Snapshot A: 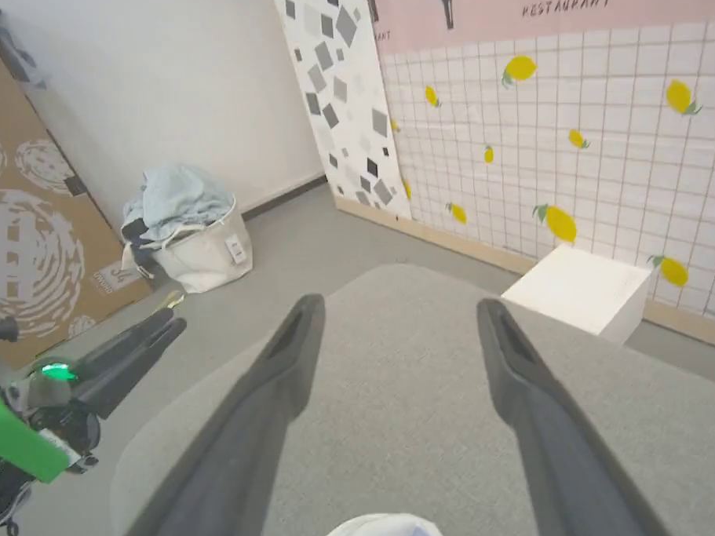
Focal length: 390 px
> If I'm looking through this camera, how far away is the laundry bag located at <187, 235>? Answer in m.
The camera is separated from the laundry bag located at <187, 235> by 1.40 m.
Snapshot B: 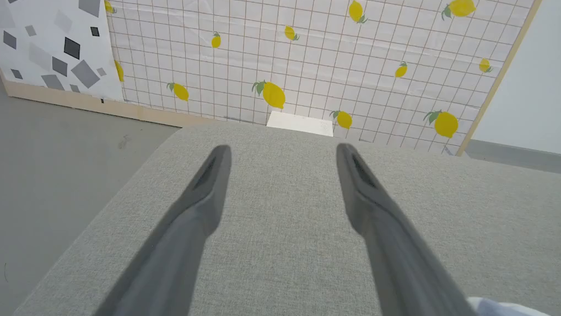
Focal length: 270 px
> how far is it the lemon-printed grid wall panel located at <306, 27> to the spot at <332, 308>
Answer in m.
The Euclidean distance from the lemon-printed grid wall panel located at <306, 27> to the spot at <332, 308> measures 0.72 m.
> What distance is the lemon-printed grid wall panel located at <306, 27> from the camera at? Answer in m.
Measured from the camera, the lemon-printed grid wall panel located at <306, 27> is 0.74 m away.
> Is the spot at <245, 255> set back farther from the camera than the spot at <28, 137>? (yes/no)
no
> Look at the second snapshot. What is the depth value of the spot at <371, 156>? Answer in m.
The camera depth at the spot at <371, 156> is 0.39 m.
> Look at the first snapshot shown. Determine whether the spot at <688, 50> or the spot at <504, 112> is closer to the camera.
Between the spot at <504, 112> and the spot at <688, 50>, the nearer to the camera turns out to be the spot at <688, 50>.
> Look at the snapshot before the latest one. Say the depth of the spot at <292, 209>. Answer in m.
As far as I can tell, the spot at <292, 209> is 1.91 m from the camera.
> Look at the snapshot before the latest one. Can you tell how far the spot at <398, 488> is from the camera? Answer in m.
The distance from the camera to the spot at <398, 488> comes out to 0.32 m.
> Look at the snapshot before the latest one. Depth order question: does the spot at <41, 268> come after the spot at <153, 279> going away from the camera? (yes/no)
no
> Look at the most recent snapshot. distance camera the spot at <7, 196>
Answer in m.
The distance from the camera to the spot at <7, 196> comes out to 0.65 m.
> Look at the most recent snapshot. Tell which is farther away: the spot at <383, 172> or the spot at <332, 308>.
As for the spot at <383, 172> and the spot at <332, 308>, the farther away is the spot at <383, 172>.
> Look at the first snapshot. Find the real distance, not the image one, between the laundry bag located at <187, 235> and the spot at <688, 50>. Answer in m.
Straight-line distance, the laundry bag located at <187, 235> to the spot at <688, 50>: 1.41 m.
